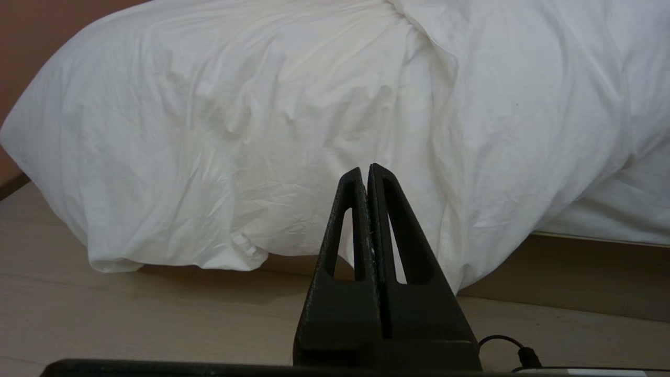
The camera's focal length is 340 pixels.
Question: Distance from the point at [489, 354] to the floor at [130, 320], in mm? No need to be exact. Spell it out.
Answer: Eight hundred fifty-four millimetres

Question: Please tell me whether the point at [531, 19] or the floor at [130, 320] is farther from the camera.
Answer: The floor at [130, 320]

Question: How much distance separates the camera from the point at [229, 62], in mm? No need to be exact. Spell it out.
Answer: Five hundred forty-six millimetres

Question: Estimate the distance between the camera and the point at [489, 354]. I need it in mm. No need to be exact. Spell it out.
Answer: Seven hundred thirty-eight millimetres

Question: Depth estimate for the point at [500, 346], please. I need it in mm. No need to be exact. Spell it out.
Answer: Seven hundred forty-eight millimetres

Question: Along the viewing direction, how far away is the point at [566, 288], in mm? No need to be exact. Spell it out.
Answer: Seven hundred fifty-four millimetres

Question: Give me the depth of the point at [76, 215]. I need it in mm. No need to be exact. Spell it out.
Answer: Six hundred seventy-eight millimetres

